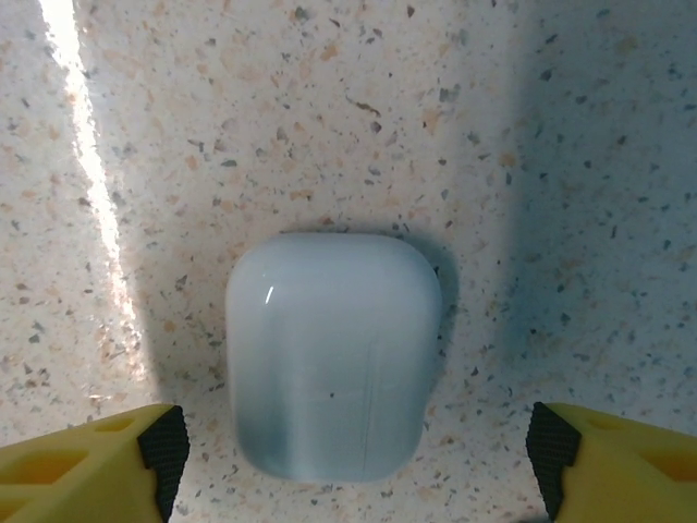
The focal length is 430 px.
Measured left/right from the fingertips, the white charging case @ (332, 313) sits 0.5 cm left.
